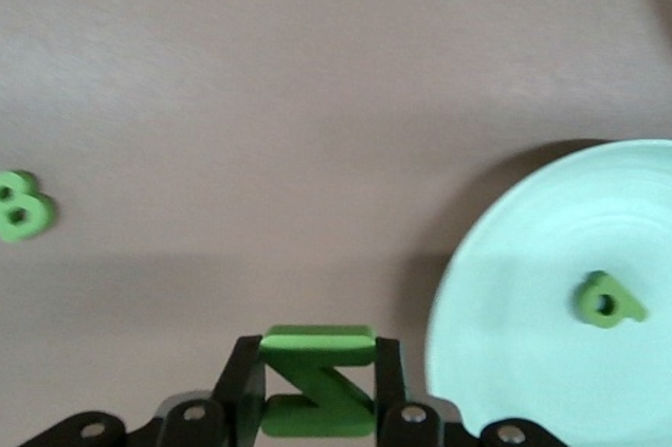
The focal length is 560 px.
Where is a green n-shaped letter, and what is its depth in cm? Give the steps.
Pixel: (334, 407)
Endpoints: (318, 326), (318, 436)
Apparent size = 436 - 326 = 110 px
True size ~ 3.0 cm
Depth = focal length * true size / apparent size = 560 * 3.0 / 110 = 15.3 cm
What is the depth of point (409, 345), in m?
0.281
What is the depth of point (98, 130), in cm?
25.8
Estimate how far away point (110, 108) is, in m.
0.257
